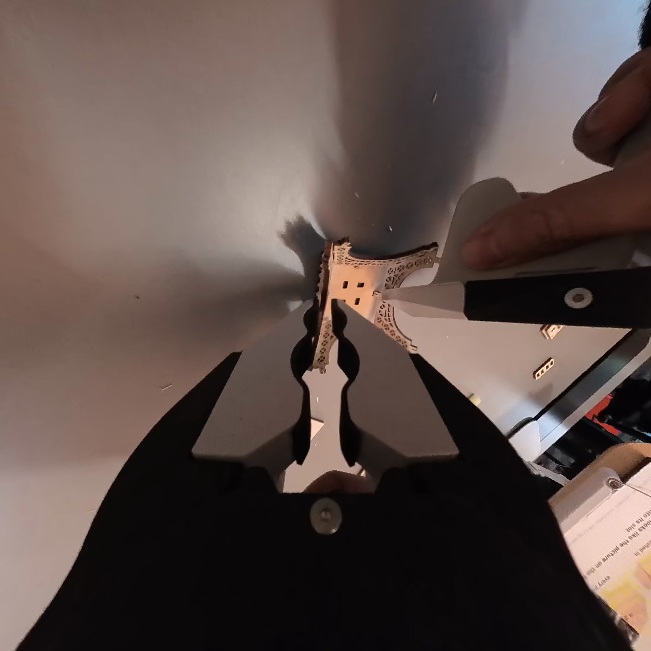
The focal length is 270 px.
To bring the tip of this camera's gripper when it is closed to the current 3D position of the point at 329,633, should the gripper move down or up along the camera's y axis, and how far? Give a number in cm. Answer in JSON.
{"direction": "down", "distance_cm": 5.7}

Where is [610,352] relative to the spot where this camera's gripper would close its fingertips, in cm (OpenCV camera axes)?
(43.3, 5.5, 26.3)

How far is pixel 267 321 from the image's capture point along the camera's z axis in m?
0.16

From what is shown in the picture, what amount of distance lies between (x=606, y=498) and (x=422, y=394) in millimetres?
367

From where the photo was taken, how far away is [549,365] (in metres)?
0.33

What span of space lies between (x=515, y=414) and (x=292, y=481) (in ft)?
1.04

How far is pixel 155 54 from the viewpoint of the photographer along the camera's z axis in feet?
0.30

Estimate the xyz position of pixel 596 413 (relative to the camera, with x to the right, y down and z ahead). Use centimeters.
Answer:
(209.5, 67.7, 210.9)

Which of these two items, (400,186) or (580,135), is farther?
(400,186)

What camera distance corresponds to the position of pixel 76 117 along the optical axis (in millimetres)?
92

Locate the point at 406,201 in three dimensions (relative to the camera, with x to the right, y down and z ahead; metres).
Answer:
(0.047, -0.072, 0.157)

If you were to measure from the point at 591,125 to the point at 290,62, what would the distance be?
4.31 inches

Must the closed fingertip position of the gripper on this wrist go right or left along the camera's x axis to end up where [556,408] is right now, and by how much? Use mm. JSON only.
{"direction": "right", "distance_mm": 365}

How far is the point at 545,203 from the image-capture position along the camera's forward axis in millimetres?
87

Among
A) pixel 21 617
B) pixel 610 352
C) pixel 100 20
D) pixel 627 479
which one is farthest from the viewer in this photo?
pixel 610 352

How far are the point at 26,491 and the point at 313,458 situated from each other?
17.3cm

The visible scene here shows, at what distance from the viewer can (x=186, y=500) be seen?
55 millimetres

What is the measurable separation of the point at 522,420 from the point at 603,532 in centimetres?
13.5

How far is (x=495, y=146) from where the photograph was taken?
6.48 inches

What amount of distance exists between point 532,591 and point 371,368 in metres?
0.06

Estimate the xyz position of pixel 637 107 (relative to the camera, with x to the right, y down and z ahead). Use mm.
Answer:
(92, -64, 80)

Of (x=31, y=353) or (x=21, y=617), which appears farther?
(x=21, y=617)

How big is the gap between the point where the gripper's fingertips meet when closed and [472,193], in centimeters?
8.4

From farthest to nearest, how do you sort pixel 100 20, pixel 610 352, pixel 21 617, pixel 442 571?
pixel 610 352 → pixel 21 617 → pixel 100 20 → pixel 442 571

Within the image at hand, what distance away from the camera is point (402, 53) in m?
0.12

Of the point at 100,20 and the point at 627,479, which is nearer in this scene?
the point at 100,20

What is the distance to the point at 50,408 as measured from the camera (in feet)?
0.42
